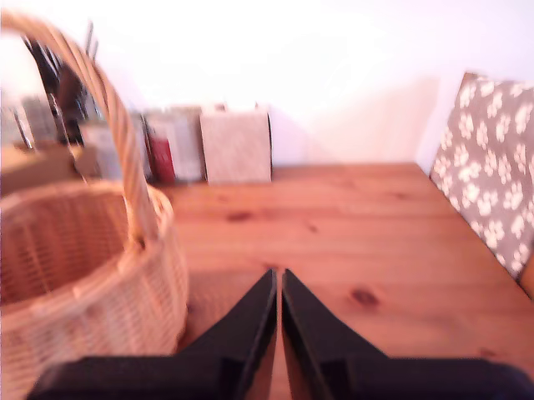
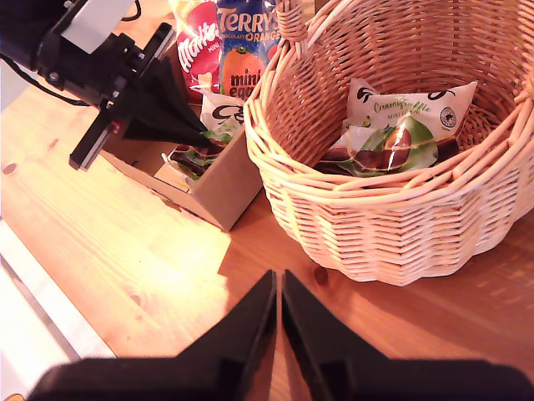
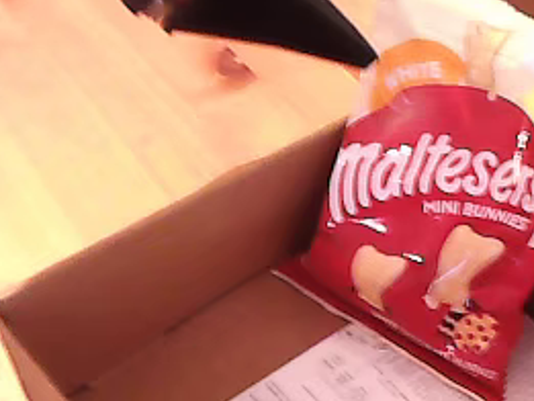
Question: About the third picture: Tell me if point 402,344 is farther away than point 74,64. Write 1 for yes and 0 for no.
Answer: 0

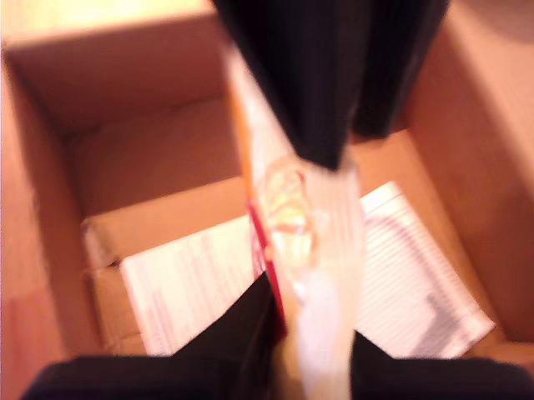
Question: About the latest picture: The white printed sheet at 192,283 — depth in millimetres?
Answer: 191

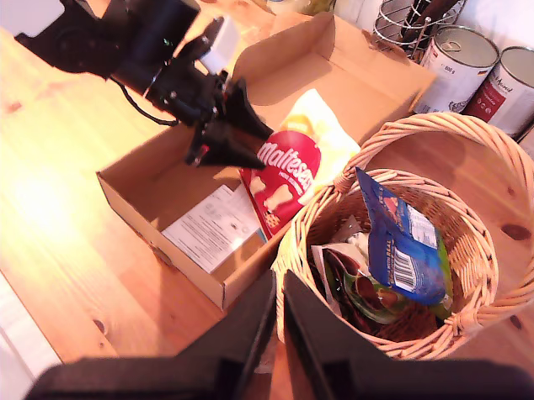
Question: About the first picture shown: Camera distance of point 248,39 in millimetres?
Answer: 649

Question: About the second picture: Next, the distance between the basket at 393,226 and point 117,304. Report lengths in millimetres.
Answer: 285

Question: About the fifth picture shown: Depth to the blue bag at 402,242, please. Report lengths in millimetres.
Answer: 335

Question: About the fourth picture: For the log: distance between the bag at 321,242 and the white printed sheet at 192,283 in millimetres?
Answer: 129

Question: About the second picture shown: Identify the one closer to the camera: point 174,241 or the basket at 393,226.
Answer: basket at 393,226

